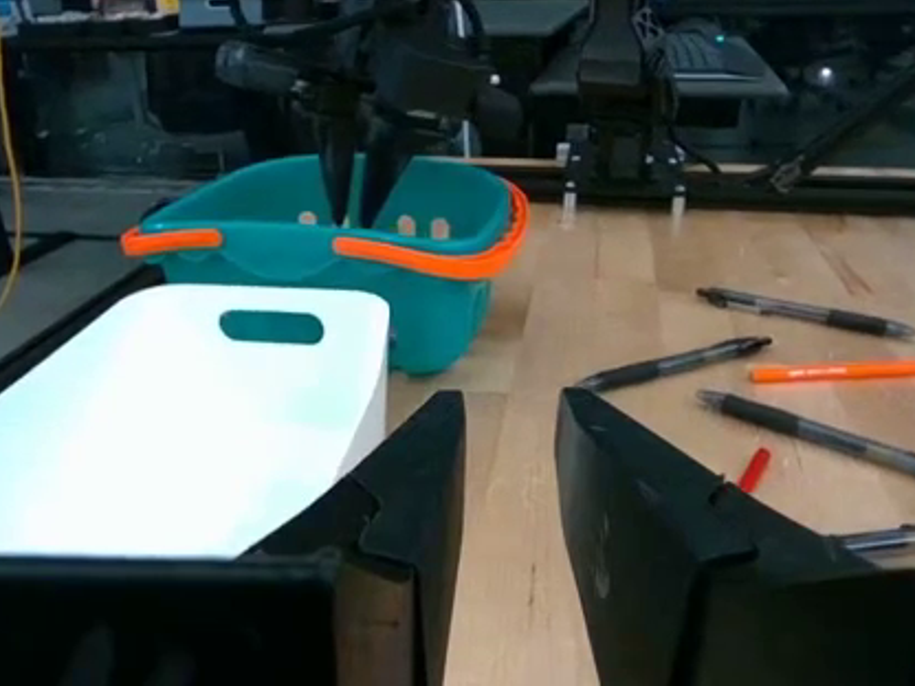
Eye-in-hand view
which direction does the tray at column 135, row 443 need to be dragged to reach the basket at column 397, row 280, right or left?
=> Right.
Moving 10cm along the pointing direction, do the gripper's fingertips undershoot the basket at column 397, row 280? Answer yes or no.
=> Yes.
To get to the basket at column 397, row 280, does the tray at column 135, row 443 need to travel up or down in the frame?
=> Up.
